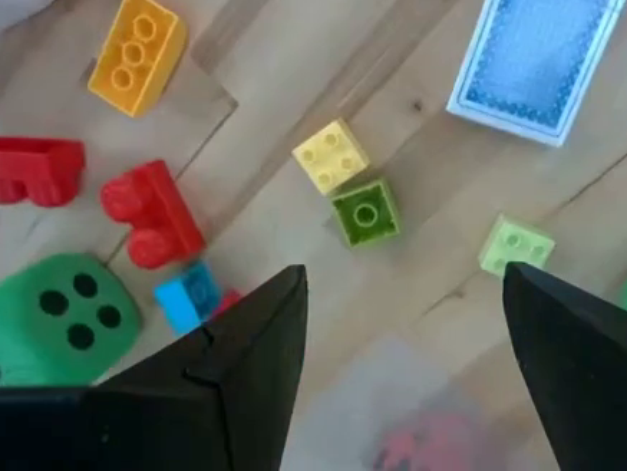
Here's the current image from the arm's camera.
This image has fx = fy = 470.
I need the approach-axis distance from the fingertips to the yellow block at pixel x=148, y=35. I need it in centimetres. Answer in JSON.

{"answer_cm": 18.4}

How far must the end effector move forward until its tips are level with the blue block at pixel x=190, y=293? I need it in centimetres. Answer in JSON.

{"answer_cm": 16.0}

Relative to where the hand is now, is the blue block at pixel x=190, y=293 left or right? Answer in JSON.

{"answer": "left"}

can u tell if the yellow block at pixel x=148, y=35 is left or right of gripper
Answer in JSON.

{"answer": "left"}

